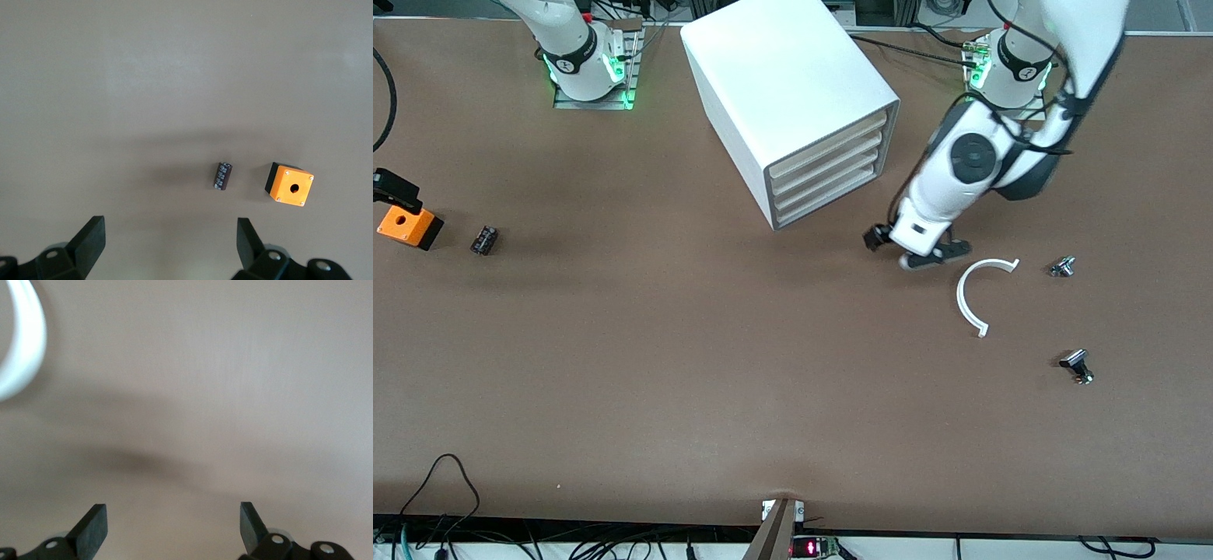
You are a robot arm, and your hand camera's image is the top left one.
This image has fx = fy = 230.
1. Would you say the orange box at (289,185) is left or right of the gripper?
right
2. So how far away from us is the orange box at (289,185) in this picture (cm)?
51.2
